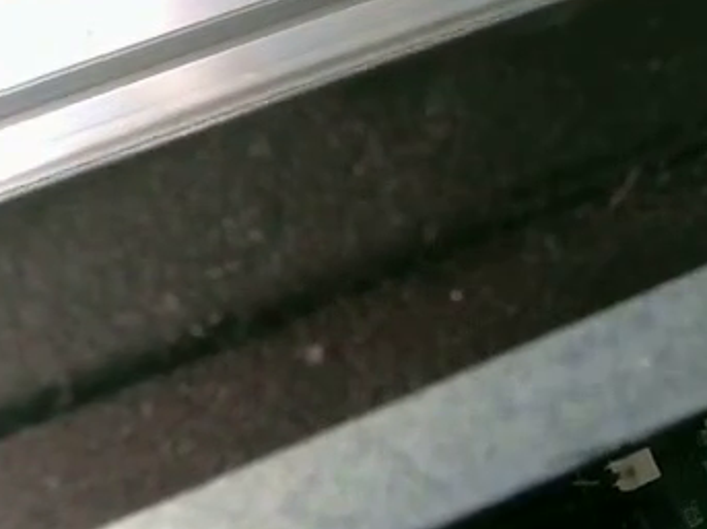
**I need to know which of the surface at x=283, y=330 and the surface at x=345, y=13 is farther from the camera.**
the surface at x=345, y=13

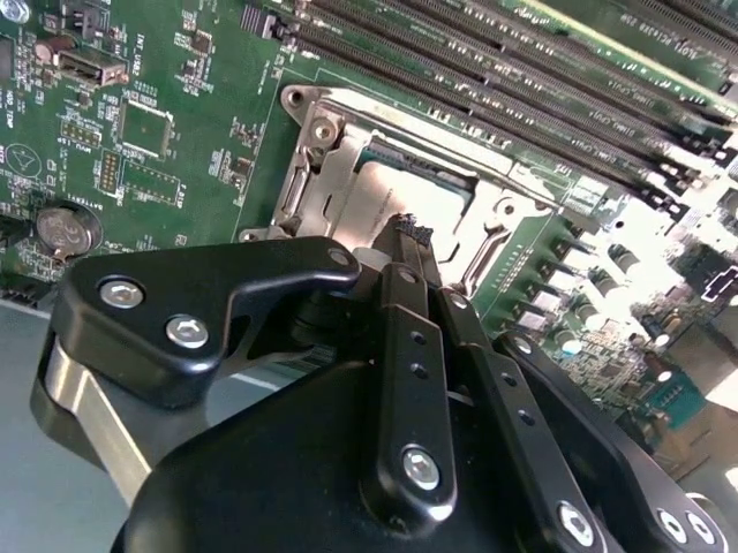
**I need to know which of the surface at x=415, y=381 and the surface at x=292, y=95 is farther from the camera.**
the surface at x=292, y=95

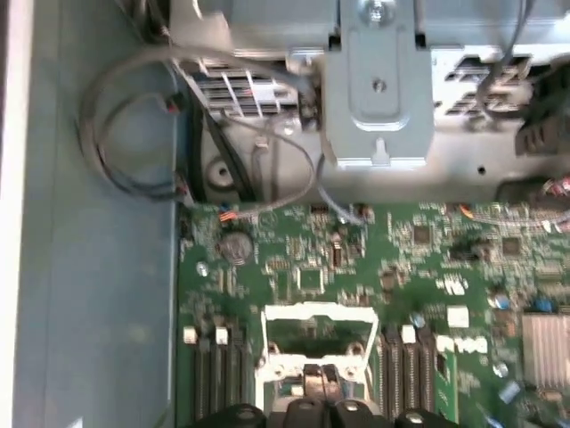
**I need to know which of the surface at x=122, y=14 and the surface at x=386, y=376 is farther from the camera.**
the surface at x=386, y=376

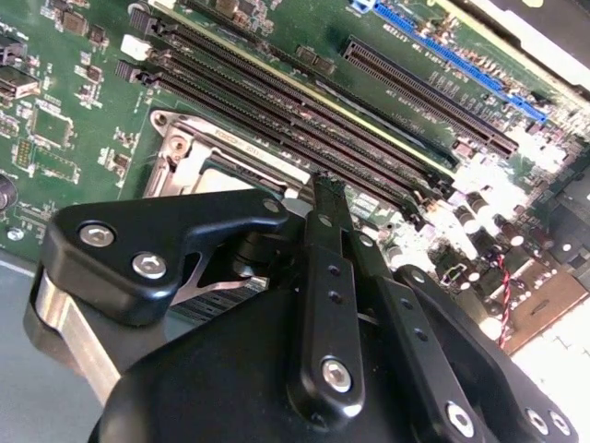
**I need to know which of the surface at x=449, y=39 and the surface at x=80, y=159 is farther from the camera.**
the surface at x=80, y=159

